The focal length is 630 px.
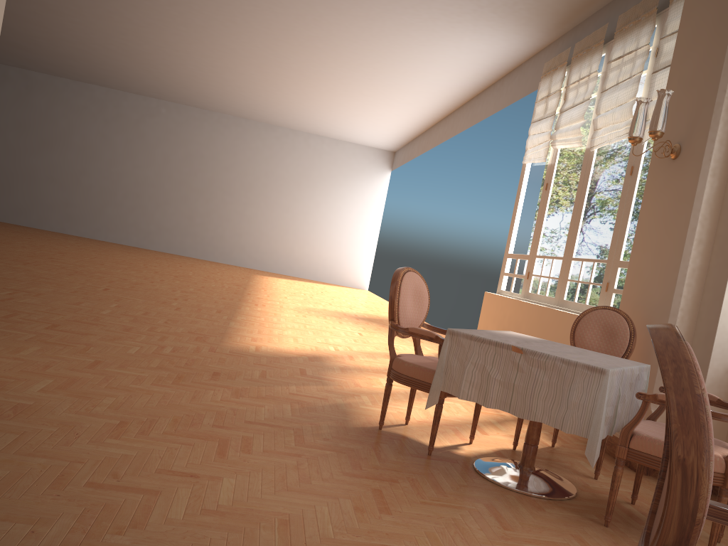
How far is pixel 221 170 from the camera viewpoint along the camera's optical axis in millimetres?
17204

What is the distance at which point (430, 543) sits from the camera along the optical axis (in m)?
2.21

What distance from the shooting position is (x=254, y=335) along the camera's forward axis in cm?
599

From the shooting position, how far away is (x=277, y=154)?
17.4 metres

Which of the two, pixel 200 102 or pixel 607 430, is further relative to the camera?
pixel 200 102

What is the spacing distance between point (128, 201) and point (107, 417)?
1521cm

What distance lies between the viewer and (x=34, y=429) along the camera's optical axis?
2.55 meters

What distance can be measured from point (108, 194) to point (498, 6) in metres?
12.8

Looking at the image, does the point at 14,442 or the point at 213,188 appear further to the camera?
the point at 213,188

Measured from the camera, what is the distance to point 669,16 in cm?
513

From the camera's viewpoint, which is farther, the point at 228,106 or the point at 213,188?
the point at 213,188

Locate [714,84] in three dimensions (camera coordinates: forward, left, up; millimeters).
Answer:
(3670, -2043, 1139)

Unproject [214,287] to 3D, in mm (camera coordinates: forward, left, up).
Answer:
(9980, 2369, -109)

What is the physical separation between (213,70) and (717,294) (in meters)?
11.1

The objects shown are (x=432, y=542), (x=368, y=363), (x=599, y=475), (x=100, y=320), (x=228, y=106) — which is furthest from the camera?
(x=228, y=106)

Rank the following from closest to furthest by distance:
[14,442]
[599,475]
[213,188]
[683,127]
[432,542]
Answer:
1. [432,542]
2. [14,442]
3. [599,475]
4. [683,127]
5. [213,188]

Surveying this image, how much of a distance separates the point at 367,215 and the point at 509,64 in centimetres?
923

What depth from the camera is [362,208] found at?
17822mm

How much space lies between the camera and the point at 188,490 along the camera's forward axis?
2260 millimetres

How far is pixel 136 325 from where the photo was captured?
5305mm

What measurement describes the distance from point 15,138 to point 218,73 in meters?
7.14

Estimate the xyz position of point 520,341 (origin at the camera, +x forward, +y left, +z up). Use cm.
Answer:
(311, -77, -30)

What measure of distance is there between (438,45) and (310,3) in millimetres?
1843
